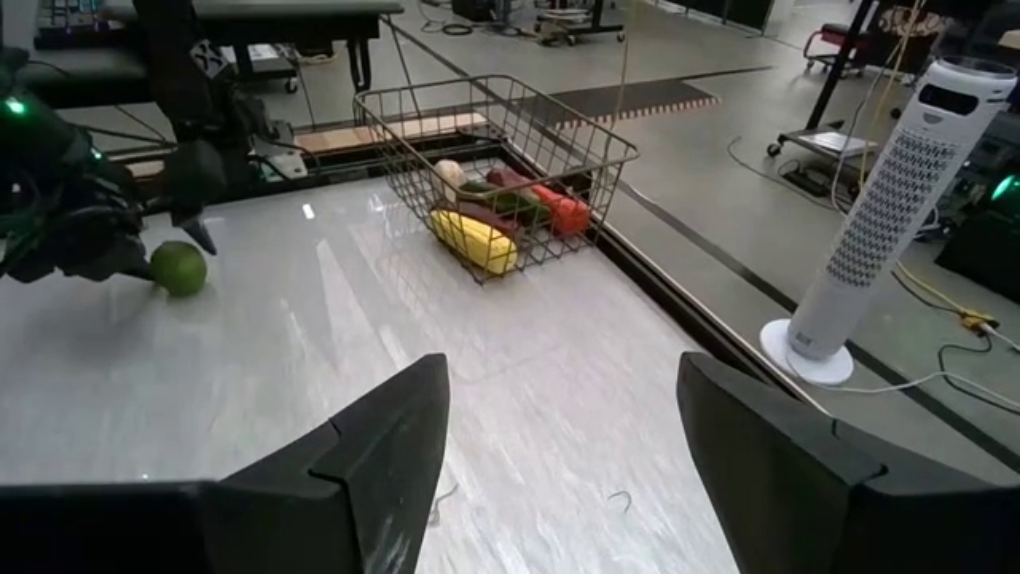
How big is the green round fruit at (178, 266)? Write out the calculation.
True size ≈ 5.2 cm
Edge pixels: (178, 241), (178, 295)
Size in pixels = 295 − 241 = 54 px
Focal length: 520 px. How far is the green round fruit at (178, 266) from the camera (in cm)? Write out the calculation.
Depth = focal length × true size / size in pixels = 520 × 5.2 / 54 = 50.1 cm
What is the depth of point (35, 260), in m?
0.394
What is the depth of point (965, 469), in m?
1.398
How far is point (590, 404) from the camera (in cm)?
44.1
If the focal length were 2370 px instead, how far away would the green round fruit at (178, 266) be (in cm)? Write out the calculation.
Depth = focal length × true size / size in pixels = 2370 × 5.2 / 54 = 228.2 cm
